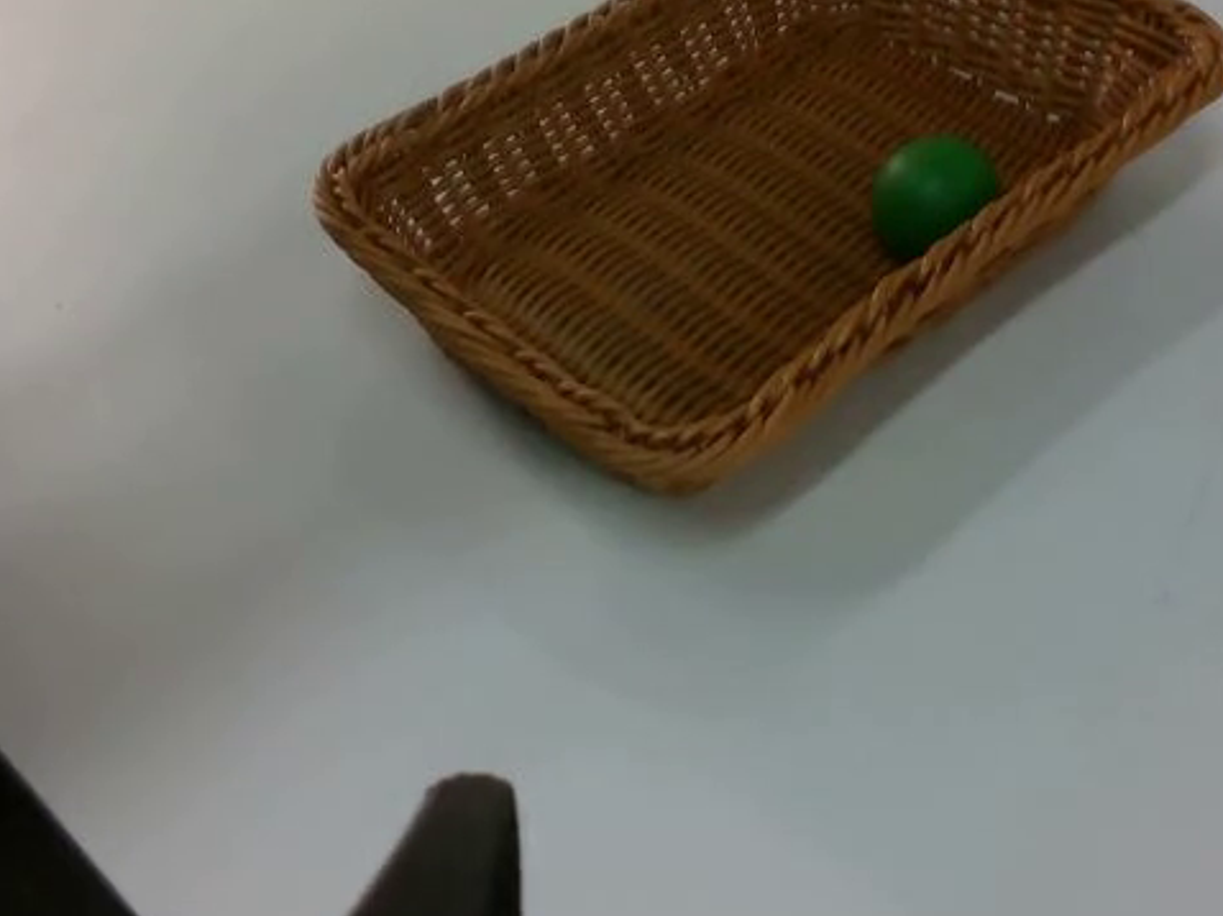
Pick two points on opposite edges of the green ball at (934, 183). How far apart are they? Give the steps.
True size ≈ 4.4 cm
Endpoints: (873, 227), (982, 150)
Size in the image = √((982 - 873)² + (227 - 150)²) = 133 px
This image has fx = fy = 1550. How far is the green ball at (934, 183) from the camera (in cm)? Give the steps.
Distance from the camera = focal length × true size / size in the image = 1550 × 4.4 / 133 = 51.3 cm
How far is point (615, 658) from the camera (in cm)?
46.7
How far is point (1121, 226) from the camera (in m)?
0.582
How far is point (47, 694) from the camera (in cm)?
47.2
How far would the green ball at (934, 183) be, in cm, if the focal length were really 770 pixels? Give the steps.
Distance from the camera = focal length × true size / size in the image = 770 × 4.4 / 133 = 25.5 cm
